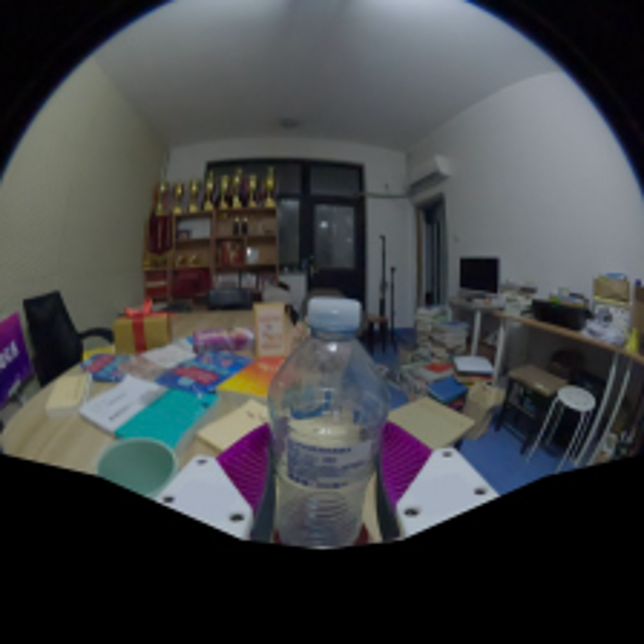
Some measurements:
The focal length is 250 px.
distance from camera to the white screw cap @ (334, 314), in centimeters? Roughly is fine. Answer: 10
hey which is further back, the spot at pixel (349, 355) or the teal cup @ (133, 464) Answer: teal cup @ (133, 464)
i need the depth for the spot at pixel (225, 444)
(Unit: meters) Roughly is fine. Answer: 0.30
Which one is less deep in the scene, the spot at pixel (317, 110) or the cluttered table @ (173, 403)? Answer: cluttered table @ (173, 403)
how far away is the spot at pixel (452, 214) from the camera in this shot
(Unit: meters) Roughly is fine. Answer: 2.54
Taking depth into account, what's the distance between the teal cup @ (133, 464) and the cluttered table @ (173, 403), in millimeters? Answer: 255
